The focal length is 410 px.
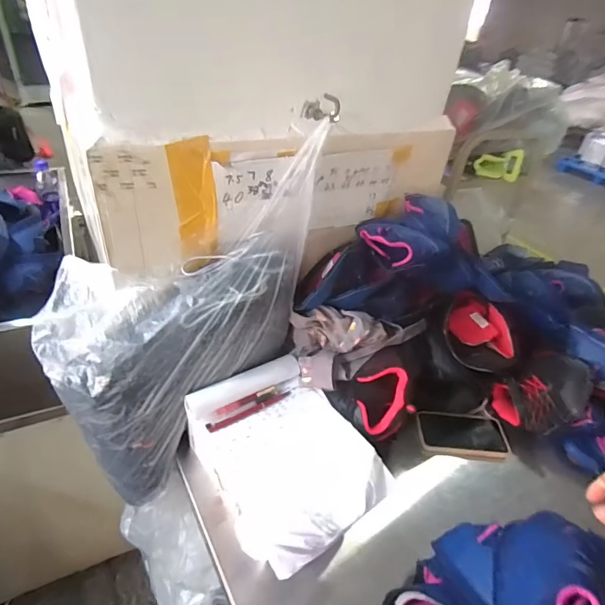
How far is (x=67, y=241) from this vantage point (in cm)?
86.5

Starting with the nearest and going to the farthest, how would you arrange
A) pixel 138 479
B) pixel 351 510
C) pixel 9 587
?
1. pixel 351 510
2. pixel 138 479
3. pixel 9 587

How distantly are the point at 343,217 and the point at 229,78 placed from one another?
0.297 m

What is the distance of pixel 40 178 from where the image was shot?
107.7 centimetres

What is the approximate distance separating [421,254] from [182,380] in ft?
1.419

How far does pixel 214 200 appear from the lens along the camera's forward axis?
24.19 inches

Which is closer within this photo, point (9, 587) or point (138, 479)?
point (138, 479)

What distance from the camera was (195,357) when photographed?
1.952 feet

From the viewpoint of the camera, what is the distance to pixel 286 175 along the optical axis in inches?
25.07

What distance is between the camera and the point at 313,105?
24.96 inches

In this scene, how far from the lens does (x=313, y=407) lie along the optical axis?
2.143ft

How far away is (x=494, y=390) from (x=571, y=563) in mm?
488

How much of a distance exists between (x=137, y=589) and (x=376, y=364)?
41.33 inches

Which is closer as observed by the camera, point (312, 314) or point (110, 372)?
point (110, 372)

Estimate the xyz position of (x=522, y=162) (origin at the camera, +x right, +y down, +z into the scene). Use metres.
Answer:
(0.575, -0.366, 1.069)

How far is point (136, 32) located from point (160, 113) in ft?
0.337

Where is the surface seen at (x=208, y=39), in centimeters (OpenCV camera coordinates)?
(-13.6, -38.0, 59.3)

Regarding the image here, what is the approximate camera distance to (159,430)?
625 millimetres

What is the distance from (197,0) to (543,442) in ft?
3.126

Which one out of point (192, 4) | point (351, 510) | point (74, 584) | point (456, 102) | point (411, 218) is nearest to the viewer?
point (351, 510)

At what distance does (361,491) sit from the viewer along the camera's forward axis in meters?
0.534

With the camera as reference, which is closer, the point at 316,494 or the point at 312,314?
the point at 316,494

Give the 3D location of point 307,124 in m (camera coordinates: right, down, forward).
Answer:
(0.008, -0.275, 0.633)
